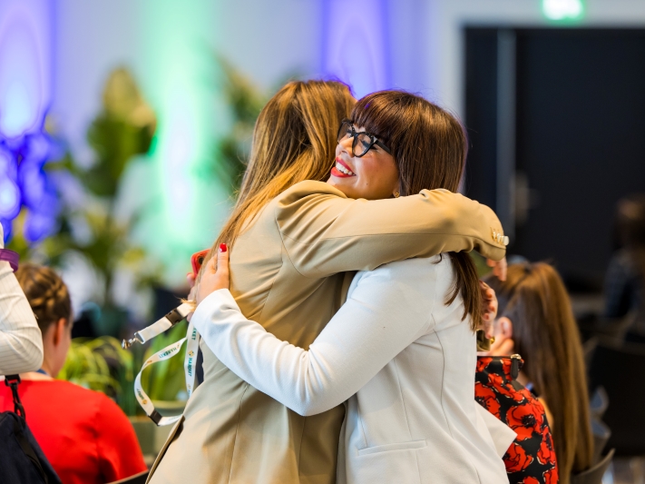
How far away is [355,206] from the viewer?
2.59 meters

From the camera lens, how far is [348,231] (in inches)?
99.6

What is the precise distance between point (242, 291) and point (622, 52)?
11.9 meters

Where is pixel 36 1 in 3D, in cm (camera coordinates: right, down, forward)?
(-249, -209, 1348)

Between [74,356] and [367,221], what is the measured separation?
237cm

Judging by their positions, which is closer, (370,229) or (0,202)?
(370,229)

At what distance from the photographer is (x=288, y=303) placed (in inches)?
106

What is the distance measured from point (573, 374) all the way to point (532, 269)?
13.7 inches

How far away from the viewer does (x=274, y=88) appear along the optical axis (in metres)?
12.1

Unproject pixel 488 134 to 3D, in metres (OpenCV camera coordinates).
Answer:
(1.52, -0.98, 14.26)

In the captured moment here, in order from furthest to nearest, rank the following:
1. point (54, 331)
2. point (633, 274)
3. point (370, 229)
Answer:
1. point (633, 274)
2. point (54, 331)
3. point (370, 229)

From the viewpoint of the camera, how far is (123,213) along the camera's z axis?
45.1ft

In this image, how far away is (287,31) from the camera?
556 inches

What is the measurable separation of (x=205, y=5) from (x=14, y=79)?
1830 mm

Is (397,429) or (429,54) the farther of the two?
(429,54)

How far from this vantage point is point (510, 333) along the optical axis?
421 cm

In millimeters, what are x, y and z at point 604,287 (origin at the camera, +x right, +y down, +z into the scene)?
(2205, 355, 12153)

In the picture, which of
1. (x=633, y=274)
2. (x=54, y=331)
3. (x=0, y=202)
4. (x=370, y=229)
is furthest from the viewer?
(x=0, y=202)

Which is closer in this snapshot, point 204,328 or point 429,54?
point 204,328

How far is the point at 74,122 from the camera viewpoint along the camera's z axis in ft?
44.4

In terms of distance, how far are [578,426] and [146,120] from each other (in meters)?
7.34

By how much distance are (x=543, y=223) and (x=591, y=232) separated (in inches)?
17.9

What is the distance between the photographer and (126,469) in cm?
358
